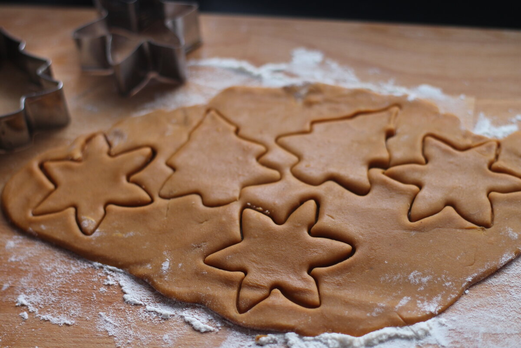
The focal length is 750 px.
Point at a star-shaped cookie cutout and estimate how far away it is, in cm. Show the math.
Pixel: (278, 256)
Edge pixels: (206, 264), (349, 245)
Size in pixels = √((349 − 206)² + (264 − 245)²) = 144 px
Physical size ≈ 7.3 cm
Depth = focal length × physical size ÷ size in pixels = 750 × 7.3 ÷ 144 = 38.0 cm
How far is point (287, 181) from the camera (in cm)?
41.6
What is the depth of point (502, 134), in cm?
44.5
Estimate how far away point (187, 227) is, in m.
0.400
